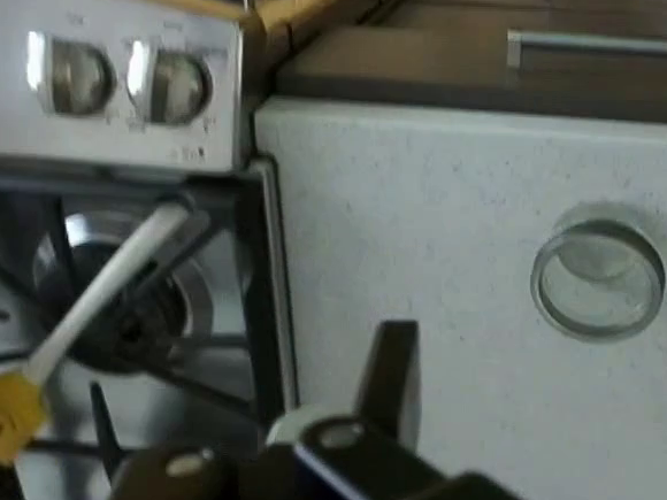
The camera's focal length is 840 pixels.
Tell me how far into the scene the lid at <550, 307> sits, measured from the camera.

Approximately 60.7 cm.

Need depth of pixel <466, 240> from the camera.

Approximately 61.3 cm.

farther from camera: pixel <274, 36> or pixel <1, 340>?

Pixel <1, 340>.

